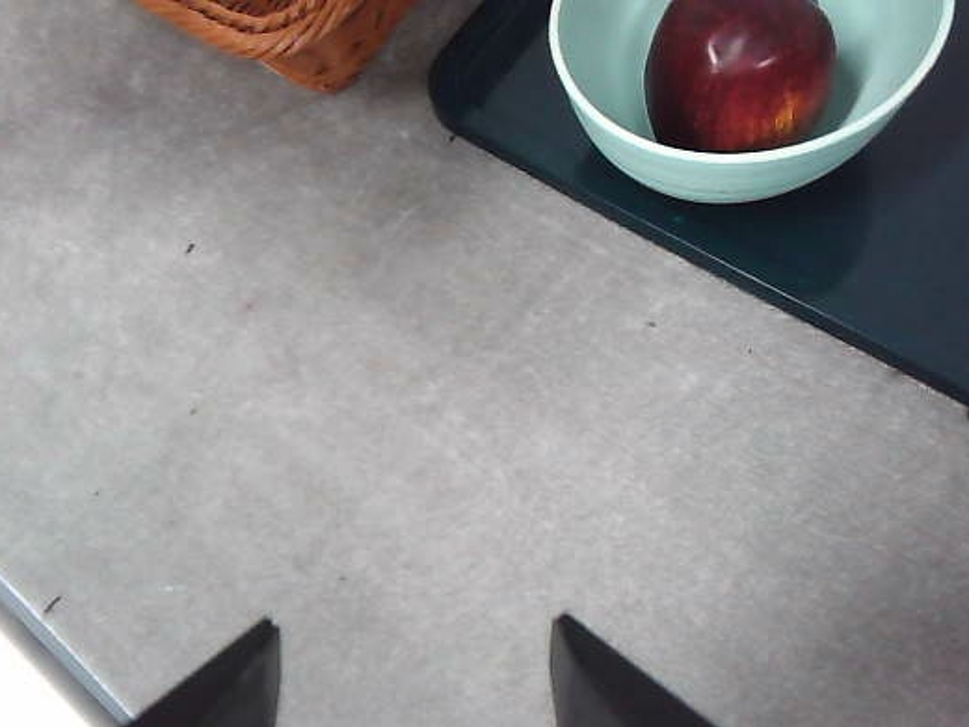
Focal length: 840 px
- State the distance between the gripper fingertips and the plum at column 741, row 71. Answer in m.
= 0.228
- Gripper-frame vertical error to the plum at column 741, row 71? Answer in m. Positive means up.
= 0.086
